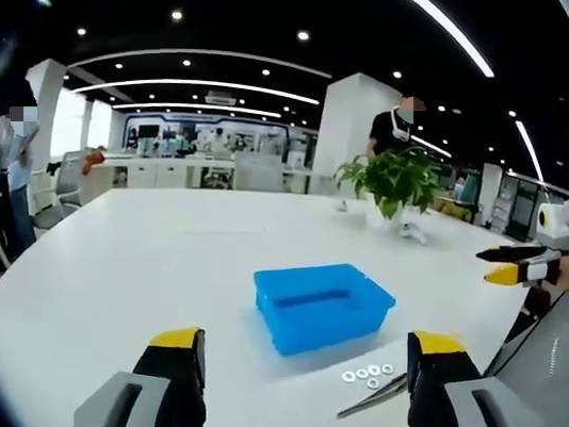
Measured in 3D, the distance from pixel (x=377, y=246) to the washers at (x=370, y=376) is 46.2 cm.
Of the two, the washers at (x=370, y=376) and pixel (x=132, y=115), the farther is pixel (x=132, y=115).
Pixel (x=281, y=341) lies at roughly 20.9 cm from the camera.
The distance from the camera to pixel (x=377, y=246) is 60.8 cm.
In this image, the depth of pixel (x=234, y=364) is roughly 19.9 cm.
